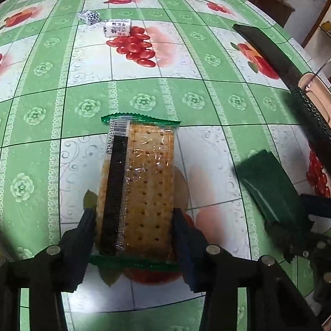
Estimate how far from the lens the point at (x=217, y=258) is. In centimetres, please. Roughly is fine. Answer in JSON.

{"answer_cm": 7}

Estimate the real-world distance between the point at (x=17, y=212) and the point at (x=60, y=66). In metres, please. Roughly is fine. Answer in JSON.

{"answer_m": 0.16}

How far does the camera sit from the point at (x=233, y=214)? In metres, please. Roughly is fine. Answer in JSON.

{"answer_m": 0.14}

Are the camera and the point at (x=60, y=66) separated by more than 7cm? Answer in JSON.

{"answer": true}

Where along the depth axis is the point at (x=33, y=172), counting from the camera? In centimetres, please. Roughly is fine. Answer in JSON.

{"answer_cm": 12}

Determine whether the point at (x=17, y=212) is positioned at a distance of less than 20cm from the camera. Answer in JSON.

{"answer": true}

